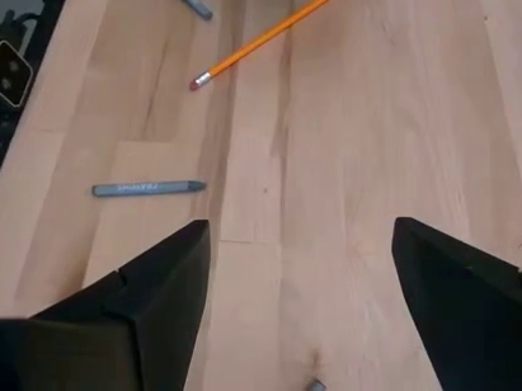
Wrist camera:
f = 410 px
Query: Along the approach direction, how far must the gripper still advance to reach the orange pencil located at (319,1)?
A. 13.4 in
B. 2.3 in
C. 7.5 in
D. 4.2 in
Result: A. 13.4 in
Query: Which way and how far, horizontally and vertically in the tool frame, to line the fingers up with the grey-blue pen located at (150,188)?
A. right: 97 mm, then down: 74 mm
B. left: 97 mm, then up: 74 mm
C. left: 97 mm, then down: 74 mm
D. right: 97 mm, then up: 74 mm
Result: C. left: 97 mm, then down: 74 mm
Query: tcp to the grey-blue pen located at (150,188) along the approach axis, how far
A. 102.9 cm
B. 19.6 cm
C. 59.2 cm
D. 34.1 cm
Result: B. 19.6 cm
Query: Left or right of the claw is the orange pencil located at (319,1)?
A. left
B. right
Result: B. right
